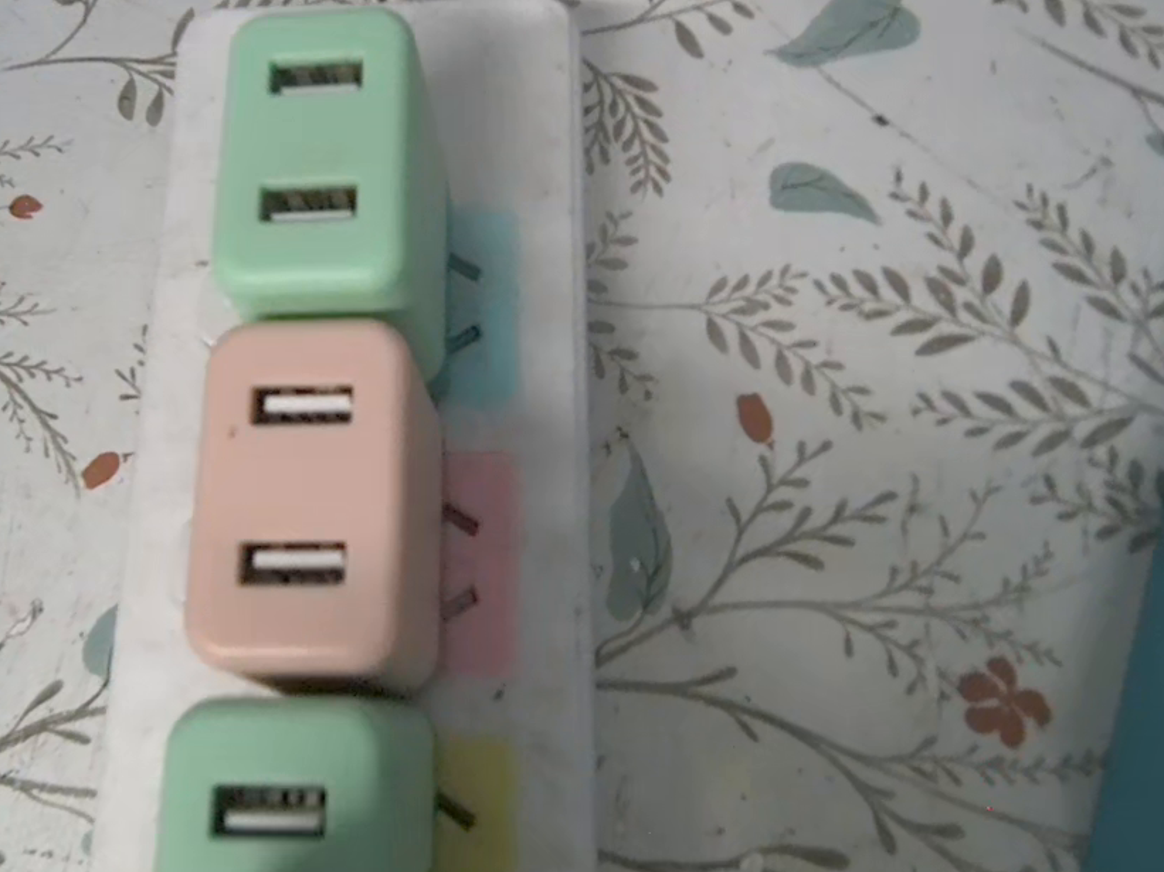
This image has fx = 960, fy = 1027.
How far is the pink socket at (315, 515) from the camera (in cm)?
10.6
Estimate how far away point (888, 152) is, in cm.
20.0
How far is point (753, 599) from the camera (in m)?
0.178
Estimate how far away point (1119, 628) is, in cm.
17.2
